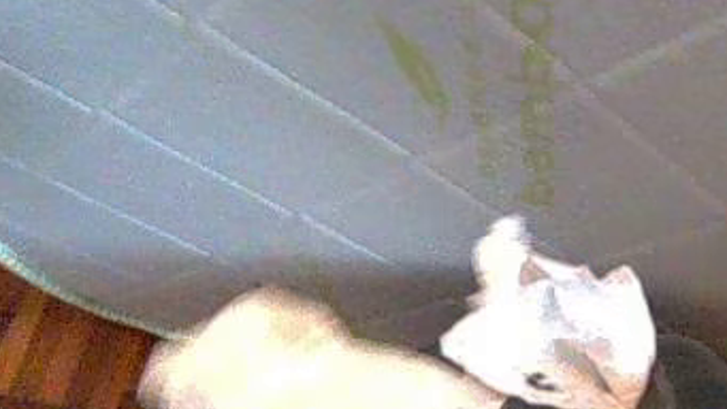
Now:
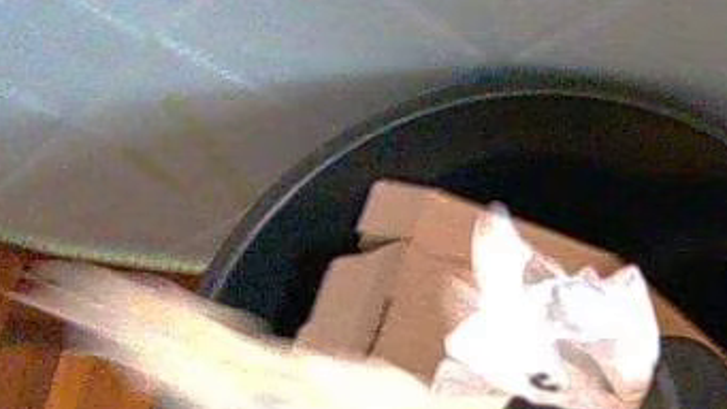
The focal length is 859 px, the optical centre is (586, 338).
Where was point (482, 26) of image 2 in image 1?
[567, 237]
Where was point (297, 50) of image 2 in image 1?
[414, 235]
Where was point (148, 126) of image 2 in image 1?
[279, 269]
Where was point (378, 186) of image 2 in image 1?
hidden
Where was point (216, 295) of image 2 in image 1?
out of view
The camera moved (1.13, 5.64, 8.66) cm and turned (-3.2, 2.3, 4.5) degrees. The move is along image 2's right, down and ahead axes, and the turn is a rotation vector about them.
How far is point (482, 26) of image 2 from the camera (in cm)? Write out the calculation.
Same point in image 1: (567, 237)
Lens distortion: small
Corrected for the turn = (567, 237) rotated by (3.2, -2.3, -4.5) degrees = (522, 191)
Parallax in y = 191 - 26 = 165 px
Pixels from centre = 191 - 338 = -147 px
Depth = (focal length × move down - pixels from centre × move ahead) / parallax = (859 × 5.64 - (-147) × 8.66) / 165 = (4844.76 - (-1273.02)) / 165 = 6117.78 / 165 = 37.1 cm
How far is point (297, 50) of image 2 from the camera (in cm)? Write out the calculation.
Same point in image 1: (414, 235)
Lens distortion: small
Corrected for the turn = (414, 235) rotated by (3.2, -2.3, -4.5) degrees = (367, 200)
Parallax in y = 200 - 50 = 150 px
Pixels from centre = 200 - 338 = -138 px
Depth = (focal length × move down - pixels from centre × move ahead) / parallax = (859 × 5.64 - (-138) × 8.66) / 150 = (4844.76 - (-1195.08)) / 150 = 6039.84 / 150 = 40.3 cm
